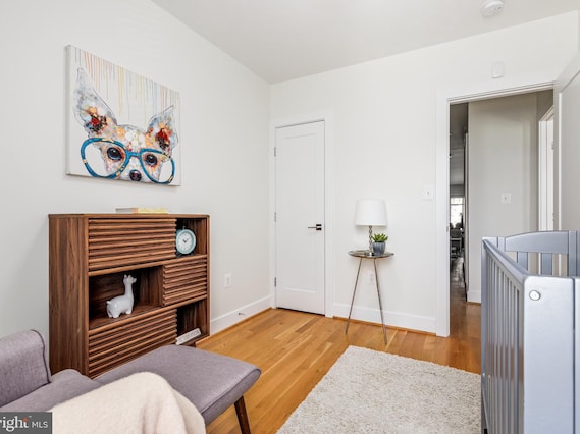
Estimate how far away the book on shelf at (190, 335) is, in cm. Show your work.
Edges: (175, 343), (201, 332)
Physical span: about 19.2 cm
Span in the image = sqrt((201 - 175)^2 + (343 - 332)^2) = 28 px
Focal length: about 310 px
Distance = focal length * physical span / span in the image = 310 * 19.2 / 28 = 212.6 cm
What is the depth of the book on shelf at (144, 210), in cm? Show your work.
Edges: (115, 210), (167, 210)
Physical span: about 29.9 cm
Span in the image = 167 - 115 = 52 px
Distance = focal length * physical span / span in the image = 310 * 29.9 / 52 = 178.2 cm
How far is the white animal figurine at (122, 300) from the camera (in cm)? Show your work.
Edges: (123, 276), (119, 317)
Physical span: about 23.4 cm
Span in the image = sqrt((123 - 119)^2 + (317 - 276)^2) = 41 px
Distance = focal length * physical span / span in the image = 310 * 23.4 / 41 = 176.9 cm
